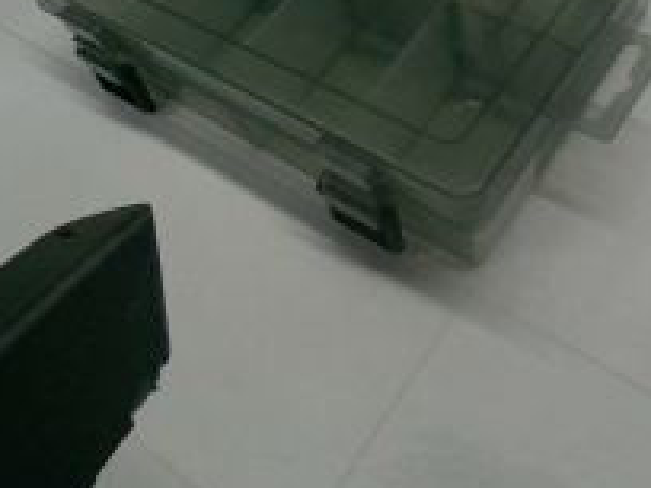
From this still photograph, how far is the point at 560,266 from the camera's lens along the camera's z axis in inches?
8.33

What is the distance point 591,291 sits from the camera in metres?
0.20

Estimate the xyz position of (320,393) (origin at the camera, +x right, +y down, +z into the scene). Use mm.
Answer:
(0, 45, 216)

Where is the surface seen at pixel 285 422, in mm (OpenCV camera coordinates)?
(-11, 53, 215)

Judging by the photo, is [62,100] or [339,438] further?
[62,100]

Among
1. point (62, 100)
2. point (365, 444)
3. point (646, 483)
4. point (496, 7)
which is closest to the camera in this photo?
point (646, 483)

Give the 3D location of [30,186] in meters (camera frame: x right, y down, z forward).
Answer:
(-0.110, -0.022, 0.282)

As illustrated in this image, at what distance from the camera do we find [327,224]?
9.47 inches

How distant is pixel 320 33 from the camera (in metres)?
0.25

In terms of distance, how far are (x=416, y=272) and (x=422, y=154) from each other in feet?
0.17

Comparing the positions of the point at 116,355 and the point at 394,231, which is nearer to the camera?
the point at 116,355

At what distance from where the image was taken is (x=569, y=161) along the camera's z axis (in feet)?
0.74

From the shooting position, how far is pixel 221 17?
0.923ft

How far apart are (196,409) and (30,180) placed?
120 mm

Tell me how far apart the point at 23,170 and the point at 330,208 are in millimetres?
132

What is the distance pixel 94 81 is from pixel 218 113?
81mm

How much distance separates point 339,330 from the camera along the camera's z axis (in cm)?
22.3

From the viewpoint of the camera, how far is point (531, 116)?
181mm

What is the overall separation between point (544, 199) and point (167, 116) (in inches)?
5.87

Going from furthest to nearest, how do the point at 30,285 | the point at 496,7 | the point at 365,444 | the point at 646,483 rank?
the point at 496,7 → the point at 365,444 → the point at 646,483 → the point at 30,285

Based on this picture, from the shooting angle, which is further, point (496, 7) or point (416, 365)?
point (496, 7)

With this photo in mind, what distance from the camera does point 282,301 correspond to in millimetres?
232

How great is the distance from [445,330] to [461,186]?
5.6cm
